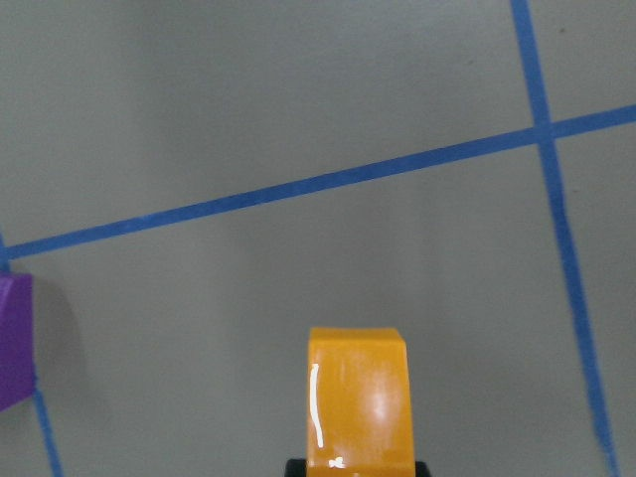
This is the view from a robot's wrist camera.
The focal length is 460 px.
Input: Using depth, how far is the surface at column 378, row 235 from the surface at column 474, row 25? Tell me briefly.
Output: Approximately 14.2 centimetres.
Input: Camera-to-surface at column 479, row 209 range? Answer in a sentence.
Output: It's roughly 29.0 centimetres from the lens.
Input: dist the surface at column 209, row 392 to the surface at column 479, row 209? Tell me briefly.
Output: Around 22.5 centimetres.
